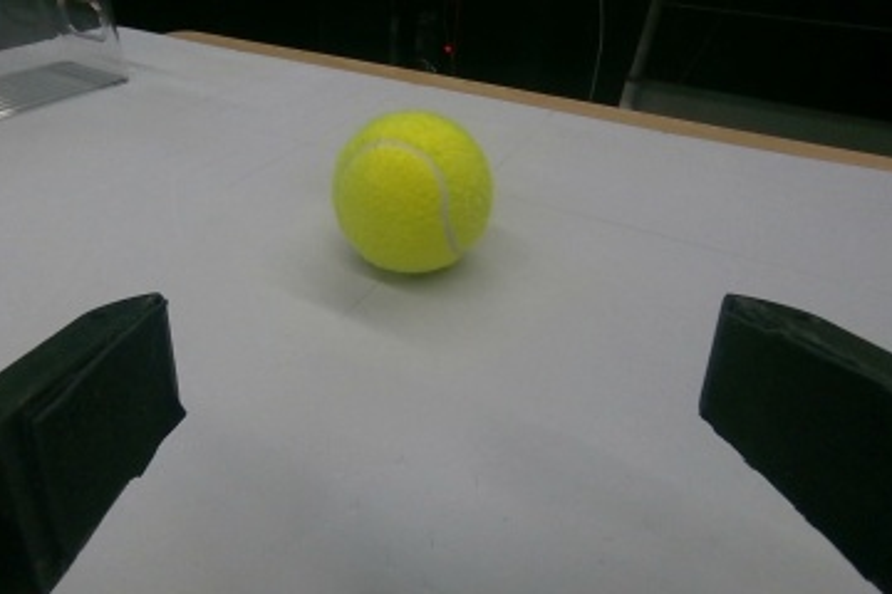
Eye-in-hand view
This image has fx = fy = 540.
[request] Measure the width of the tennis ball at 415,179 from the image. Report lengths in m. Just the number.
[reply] 0.063
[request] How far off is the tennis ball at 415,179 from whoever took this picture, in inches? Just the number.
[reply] 7.7
